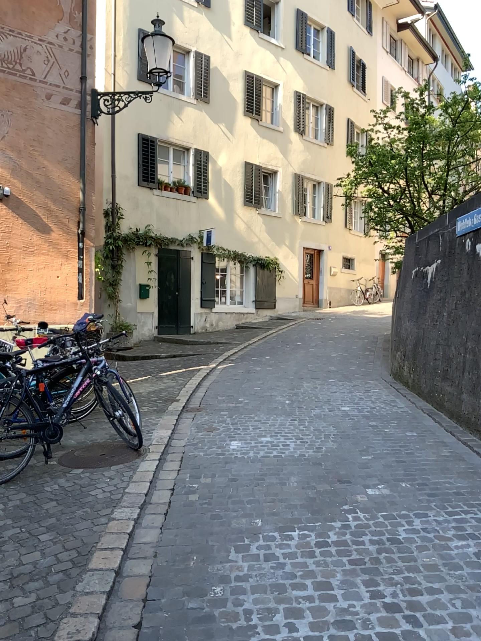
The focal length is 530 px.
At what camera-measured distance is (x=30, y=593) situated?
96.3 inches

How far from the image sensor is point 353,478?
12.9 feet

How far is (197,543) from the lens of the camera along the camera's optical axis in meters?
2.97

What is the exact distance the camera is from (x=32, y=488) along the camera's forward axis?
3.84 m

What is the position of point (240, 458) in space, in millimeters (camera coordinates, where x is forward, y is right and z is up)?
(4391, -8, -1147)

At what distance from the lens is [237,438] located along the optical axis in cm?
494

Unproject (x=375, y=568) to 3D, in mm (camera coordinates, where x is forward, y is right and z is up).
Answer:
(2680, 673, -1252)

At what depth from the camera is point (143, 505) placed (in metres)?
3.47

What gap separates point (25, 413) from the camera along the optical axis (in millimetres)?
4227

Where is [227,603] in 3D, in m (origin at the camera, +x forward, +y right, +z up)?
(2.40, -0.06, -1.28)

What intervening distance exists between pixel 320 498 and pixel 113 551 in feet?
4.65

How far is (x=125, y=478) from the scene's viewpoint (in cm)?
393

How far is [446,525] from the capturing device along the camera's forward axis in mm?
3152

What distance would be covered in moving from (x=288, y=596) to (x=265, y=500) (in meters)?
1.10

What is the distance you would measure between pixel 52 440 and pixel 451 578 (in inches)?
124
